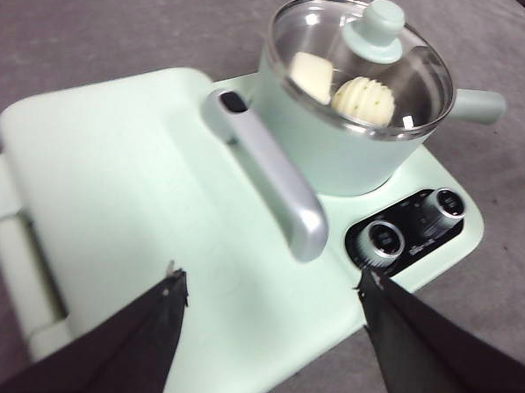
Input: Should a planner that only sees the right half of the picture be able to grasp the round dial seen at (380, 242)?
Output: yes
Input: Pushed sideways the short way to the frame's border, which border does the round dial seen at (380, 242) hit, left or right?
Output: right
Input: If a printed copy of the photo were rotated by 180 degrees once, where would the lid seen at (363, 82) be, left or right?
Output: left
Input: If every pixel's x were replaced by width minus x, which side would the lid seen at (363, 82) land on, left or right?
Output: left
